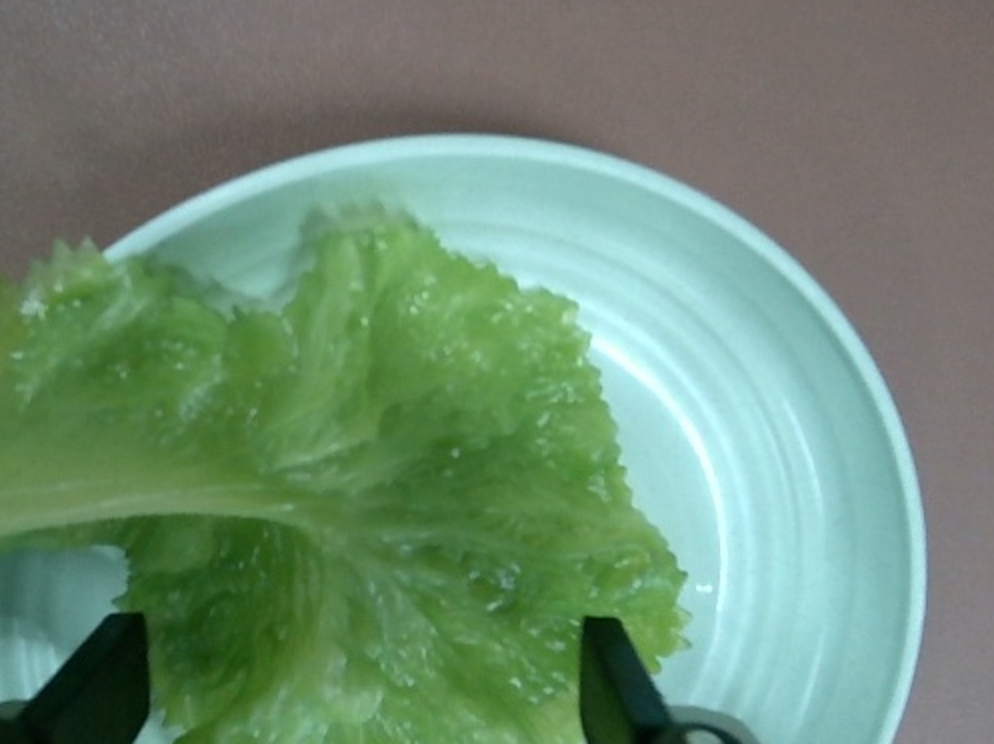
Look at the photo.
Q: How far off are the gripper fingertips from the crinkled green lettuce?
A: 2.1 in
